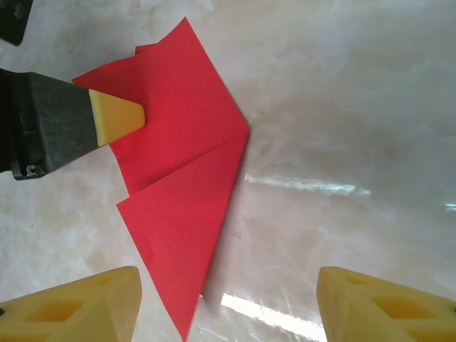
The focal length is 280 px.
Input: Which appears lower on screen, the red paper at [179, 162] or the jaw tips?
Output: The jaw tips
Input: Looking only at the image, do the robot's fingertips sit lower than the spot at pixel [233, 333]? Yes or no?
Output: No
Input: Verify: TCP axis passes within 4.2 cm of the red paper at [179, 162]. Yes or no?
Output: Yes
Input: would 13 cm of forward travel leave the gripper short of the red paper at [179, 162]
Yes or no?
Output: No
